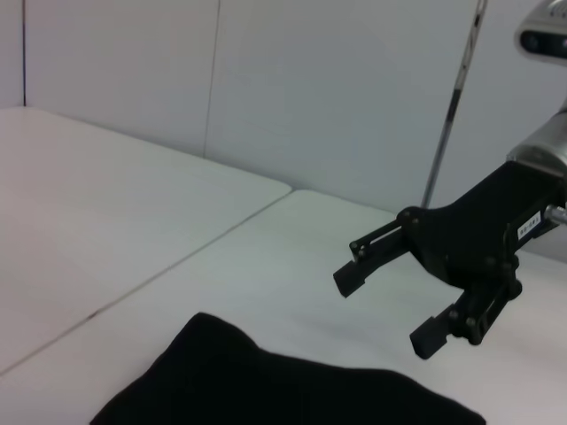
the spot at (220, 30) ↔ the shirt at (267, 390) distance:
25 inches
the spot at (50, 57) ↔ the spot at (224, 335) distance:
30 inches
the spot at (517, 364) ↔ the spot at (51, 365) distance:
16 inches
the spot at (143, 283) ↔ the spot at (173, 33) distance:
21 inches
